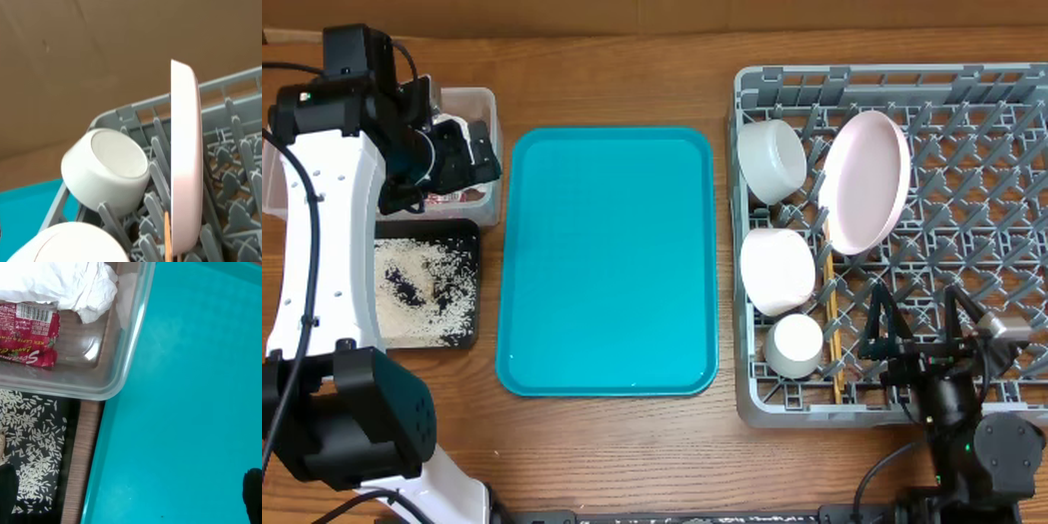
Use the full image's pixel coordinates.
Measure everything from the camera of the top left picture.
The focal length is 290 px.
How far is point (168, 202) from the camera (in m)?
0.361
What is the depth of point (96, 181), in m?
0.328
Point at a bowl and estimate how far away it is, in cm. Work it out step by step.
Position in the image: (107, 167)
Endpoints: (67, 151), (145, 190)
Size in pixels = sqrt((145 - 67)**2 + (190 - 151)**2) = 87 px
Real size ~ 10.8 cm
Distance = focal length * real size / size in pixels = 290 * 10.8 / 87 = 36.0 cm
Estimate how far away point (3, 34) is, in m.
0.600
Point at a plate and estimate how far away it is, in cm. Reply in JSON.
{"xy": [184, 158], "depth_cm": 19.8}
